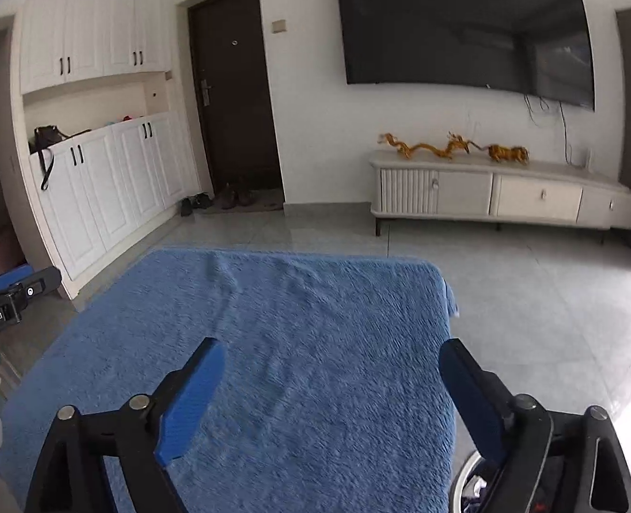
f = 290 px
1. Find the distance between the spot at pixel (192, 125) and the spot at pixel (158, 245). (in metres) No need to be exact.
1.17
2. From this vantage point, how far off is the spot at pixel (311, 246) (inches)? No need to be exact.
62
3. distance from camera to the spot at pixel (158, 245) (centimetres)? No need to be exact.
194
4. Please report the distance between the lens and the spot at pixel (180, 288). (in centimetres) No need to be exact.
46
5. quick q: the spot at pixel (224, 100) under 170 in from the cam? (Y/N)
Y
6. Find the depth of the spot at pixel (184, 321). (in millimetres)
391
